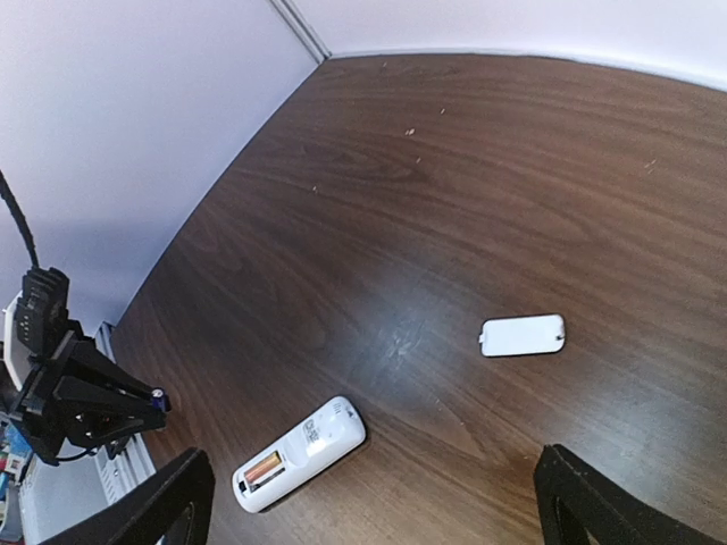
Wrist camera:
need distance point (93, 261) to point (457, 76)
A) 679 millimetres
B) 348 millimetres
C) 179 millimetres
Answer:
A) 679 millimetres
Tell me the distance between the camera and point (457, 76).
A) 229 millimetres
B) 469 millimetres
C) 111 millimetres
D) 54 millimetres
Answer:
B) 469 millimetres
In this image, which is closer: point (549, 355) or point (272, 151)?
A) point (272, 151)
B) point (549, 355)
Answer:
B) point (549, 355)
